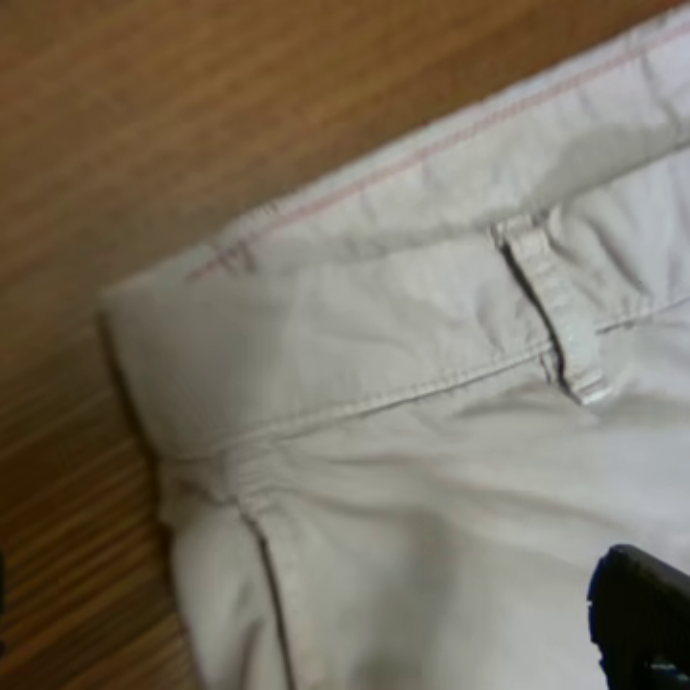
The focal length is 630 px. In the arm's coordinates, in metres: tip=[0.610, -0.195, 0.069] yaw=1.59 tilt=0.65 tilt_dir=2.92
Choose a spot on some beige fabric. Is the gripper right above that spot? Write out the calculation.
Beige fabric: pixel (535, 351)
Going straight down, the gripper lands at: (250, 520)
Offset right in the picture ≈ 0.080 m
Offset up in the picture ≈ 0.047 m
Picture right, in the arm's axes = (cos(yaw), sin(yaw)) = (cos(1.59), sin(1.59)) = (-0.019, 1.000)
Picture up, in the arm's axes = (-sin(yaw), cos(yaw)) = (-1.000, -0.019)
Move = offset right × picture right + offset up × picture up = 0.080 × (-0.019, 1.000) + 0.047 × (-1.000, -0.019) = (-0.049, 0.079) m
New position = tip + move = (0.610, -0.195) + (-0.049, 0.079) = (0.561, -0.116) m
Length of the move = √((-0.049)² + 0.079²) = 0.093 m
Lined up (within 0.02 m)? 0.093 ≥ 0.02, so no
